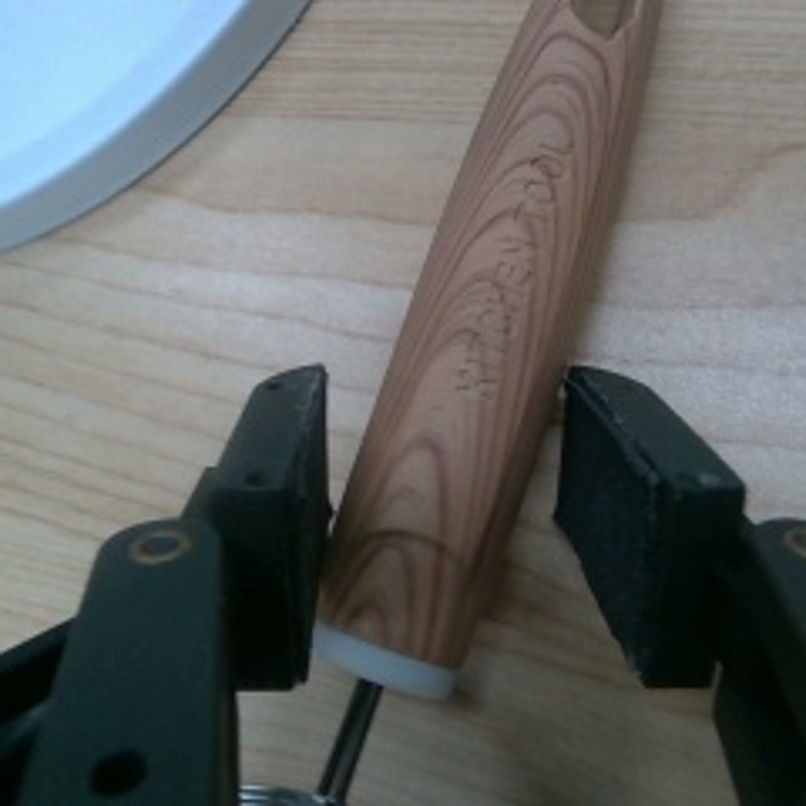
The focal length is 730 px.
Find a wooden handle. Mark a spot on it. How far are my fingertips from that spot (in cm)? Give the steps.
Where the fingertips would meet: pixel (461, 445), depth ≈ 11.2 cm
Wooden handle: pixel (458, 424), depth ≈ 9.2 cm
Forward = object depth − fingertip depth = 9.2 − 11.2 = -2.0 cm
Right of the fingertips ≈ -0.2 cm
Down from the fingertips ≈ -0.4 cm
Straight-line distance = √(forward² + right² + down²) = √((-2.0)² + (-0.2)² + (-0.4)²) = 2.0 cm
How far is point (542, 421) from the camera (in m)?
0.088
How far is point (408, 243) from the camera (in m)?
0.126
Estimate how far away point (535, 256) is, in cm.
9.5
